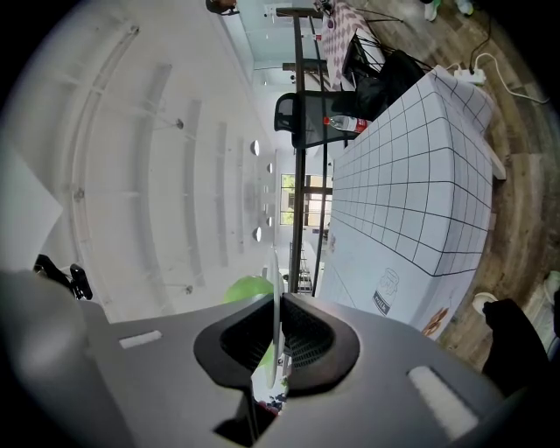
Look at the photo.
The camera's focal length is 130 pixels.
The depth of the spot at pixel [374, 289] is 0.360 m.
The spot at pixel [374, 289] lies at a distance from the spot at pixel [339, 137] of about 0.827 m.
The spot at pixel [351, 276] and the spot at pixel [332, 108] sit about 1.012 m from each other.
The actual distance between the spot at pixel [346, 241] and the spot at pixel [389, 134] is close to 0.501 m.
